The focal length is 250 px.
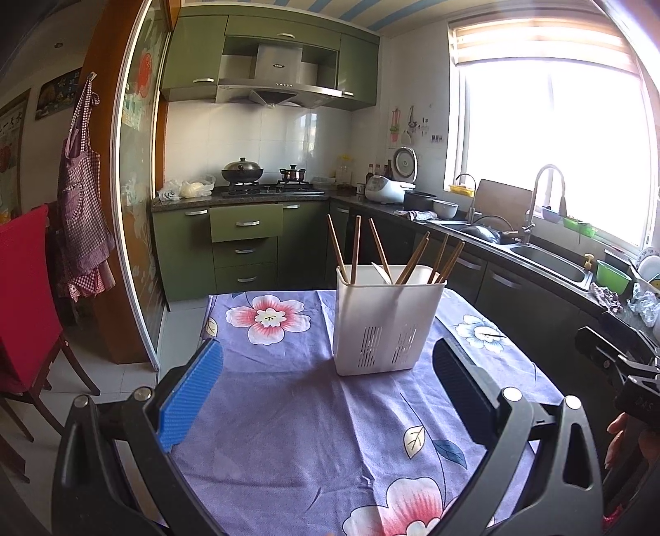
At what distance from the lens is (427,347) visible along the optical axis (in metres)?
0.429

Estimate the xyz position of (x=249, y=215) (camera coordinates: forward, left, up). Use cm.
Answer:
(154.9, 49.7, 35.1)

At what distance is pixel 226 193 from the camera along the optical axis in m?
1.710

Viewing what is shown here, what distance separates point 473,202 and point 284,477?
1.549 m

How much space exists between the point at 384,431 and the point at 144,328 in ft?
4.081

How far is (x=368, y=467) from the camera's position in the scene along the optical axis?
22.0 cm

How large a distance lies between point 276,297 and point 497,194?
136.1cm

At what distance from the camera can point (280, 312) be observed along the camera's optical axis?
0.517 meters

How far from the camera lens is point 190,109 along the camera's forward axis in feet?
5.167

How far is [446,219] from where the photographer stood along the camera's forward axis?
50.23 inches

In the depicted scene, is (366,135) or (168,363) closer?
(168,363)

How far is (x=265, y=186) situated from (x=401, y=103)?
1.353m

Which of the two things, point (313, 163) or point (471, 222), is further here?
point (313, 163)

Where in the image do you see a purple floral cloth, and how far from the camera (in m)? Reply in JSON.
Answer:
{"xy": [288, 412], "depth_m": 0.293}

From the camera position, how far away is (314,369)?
1.225 feet

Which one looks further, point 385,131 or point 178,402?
point 385,131

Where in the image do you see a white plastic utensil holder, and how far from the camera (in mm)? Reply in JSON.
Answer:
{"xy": [387, 318], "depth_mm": 323}

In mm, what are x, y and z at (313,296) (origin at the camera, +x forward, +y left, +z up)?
(591, 32, -60)

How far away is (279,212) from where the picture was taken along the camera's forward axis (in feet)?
5.361
